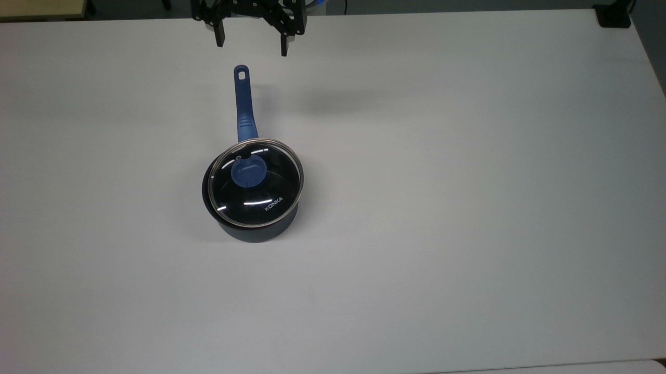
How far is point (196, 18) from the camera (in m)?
0.620
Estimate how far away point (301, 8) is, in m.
0.599
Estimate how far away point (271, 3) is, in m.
0.589
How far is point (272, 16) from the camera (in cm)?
60.0
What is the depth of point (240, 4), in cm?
59.6
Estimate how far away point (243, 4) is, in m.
0.594
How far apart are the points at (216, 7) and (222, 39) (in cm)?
4.9
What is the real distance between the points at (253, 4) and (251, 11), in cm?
2.0
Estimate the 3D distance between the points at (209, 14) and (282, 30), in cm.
10.1
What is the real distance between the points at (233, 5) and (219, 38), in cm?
7.5
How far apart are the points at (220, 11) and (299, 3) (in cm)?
10.5
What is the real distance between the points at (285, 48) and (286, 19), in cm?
4.0
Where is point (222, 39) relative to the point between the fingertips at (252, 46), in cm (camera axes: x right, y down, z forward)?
-4.2, -0.8, -0.5
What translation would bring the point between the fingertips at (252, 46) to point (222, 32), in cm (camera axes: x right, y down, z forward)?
-4.1, -1.8, -0.6
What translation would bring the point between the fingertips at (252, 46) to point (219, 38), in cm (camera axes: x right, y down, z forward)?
-4.3, -0.6, -1.7
